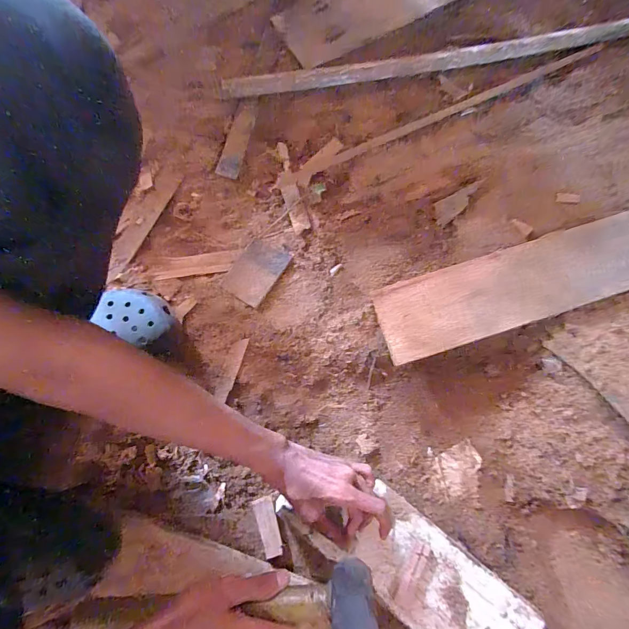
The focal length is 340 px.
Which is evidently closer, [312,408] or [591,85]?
[312,408]

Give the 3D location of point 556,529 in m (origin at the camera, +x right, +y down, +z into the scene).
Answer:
(0.350, 0.312, 0.493)

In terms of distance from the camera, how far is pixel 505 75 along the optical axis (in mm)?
599

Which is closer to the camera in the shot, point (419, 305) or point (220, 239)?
point (419, 305)

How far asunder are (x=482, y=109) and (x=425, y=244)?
0.274m

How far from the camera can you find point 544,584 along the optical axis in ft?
1.584

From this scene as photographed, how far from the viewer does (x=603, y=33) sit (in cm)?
61.9

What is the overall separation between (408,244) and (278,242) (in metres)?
0.208

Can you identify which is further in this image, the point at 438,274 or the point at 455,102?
the point at 455,102

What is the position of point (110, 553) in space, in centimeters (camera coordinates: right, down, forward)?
(-26.1, 30.6, 43.5)

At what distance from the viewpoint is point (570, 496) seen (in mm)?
480

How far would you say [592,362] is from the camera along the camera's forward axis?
492 millimetres

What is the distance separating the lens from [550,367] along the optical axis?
514mm

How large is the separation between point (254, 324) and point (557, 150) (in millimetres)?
590

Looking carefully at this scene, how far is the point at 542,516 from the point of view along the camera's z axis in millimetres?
497

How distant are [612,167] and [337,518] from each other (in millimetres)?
705

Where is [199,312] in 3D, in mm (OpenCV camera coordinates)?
(-177, -4, 526)

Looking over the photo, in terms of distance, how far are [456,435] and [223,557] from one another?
1.224 ft

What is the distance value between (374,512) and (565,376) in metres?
0.359

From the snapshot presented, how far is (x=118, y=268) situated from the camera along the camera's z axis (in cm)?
53.9

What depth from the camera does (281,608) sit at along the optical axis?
33.1 cm
